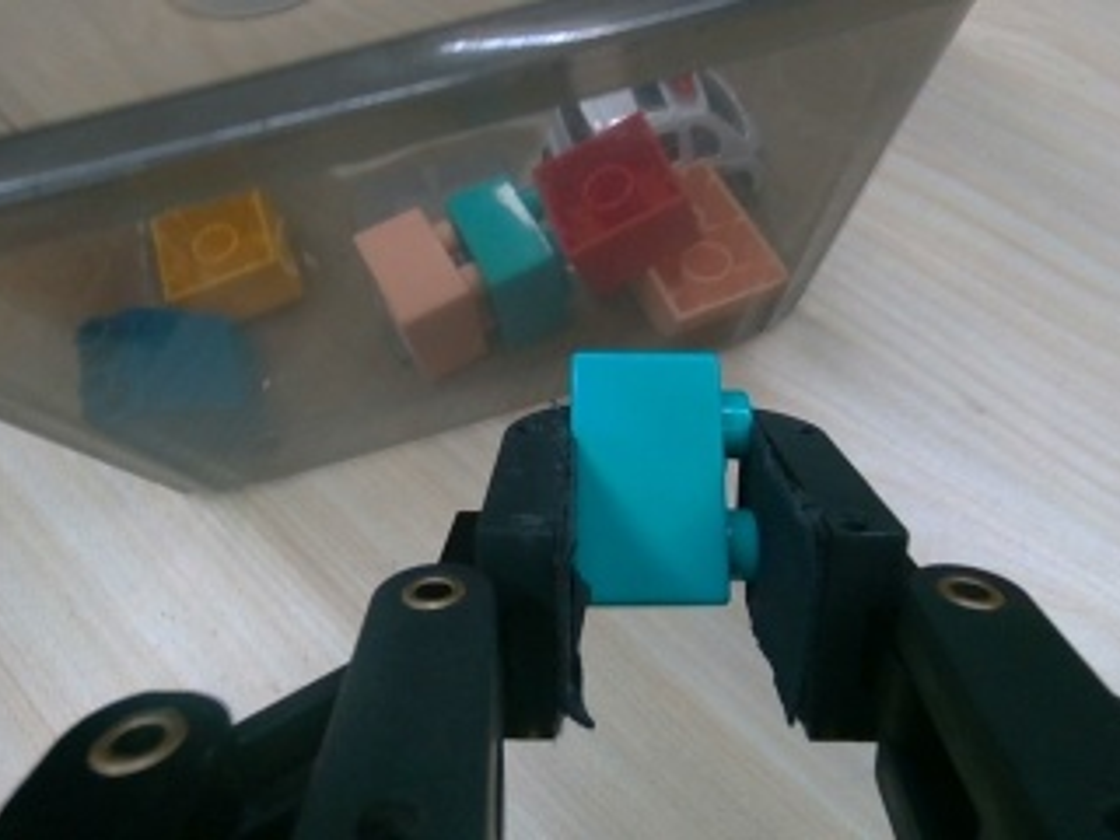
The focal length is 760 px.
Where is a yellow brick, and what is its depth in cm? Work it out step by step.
Location: (225, 264)
Edges: (158, 276), (284, 246)
Apparent size = √((284 - 158)² + (276 - 246)²) = 130 px
Actual size ≈ 2.0 cm
Distance from the camera = focal length · actual size / apparent size = 760 · 2.0 / 130 = 11.7 cm
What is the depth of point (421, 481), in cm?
20.7
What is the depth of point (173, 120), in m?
0.088
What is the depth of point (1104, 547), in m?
0.191
